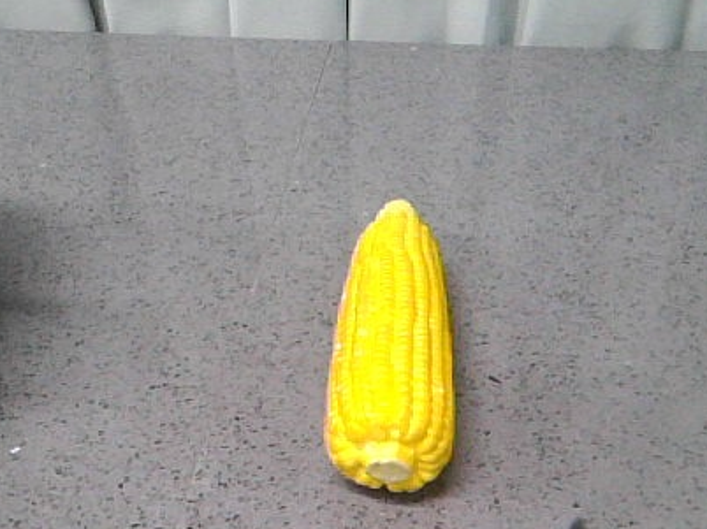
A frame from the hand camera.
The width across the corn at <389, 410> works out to 49 mm.
